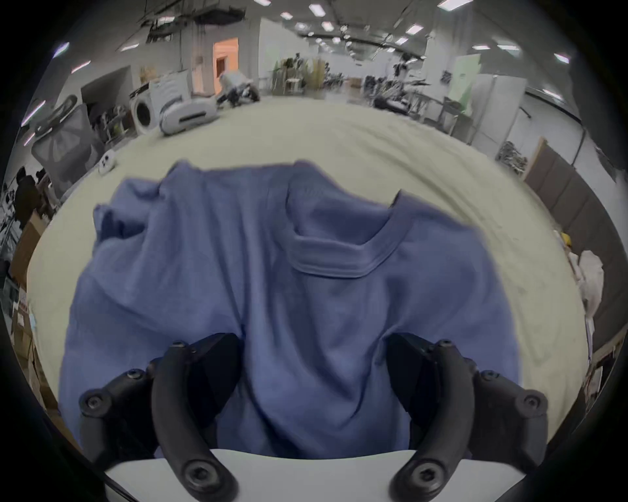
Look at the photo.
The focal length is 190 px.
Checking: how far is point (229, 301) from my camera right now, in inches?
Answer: around 5.1 in
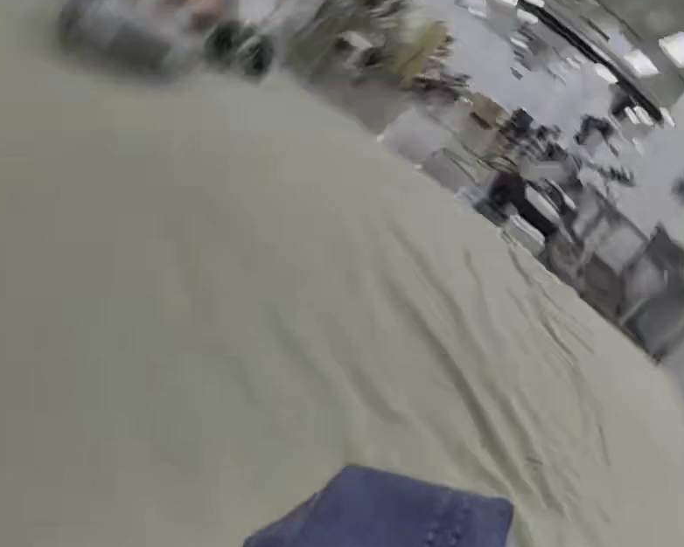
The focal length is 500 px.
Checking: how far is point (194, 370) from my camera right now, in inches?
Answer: around 11.4 in
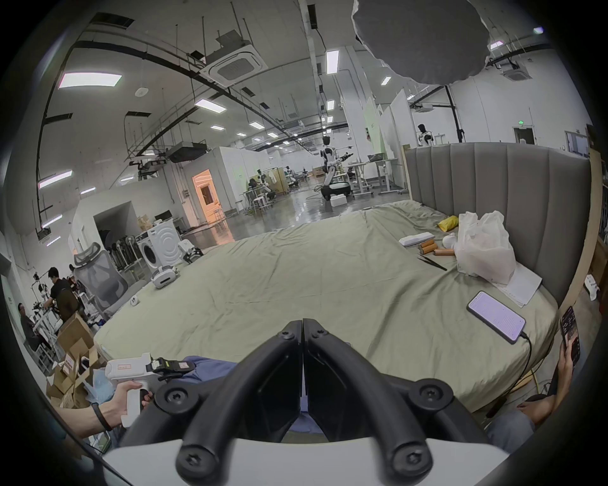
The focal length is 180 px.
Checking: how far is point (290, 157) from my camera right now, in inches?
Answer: around 274.9 in
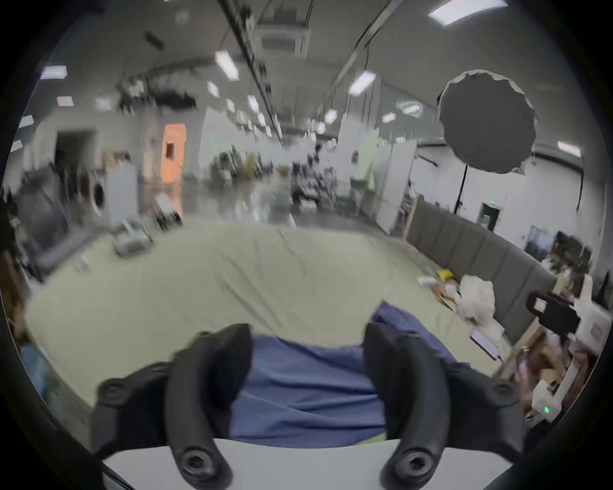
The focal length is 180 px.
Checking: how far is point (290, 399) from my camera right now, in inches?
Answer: around 10.0 in
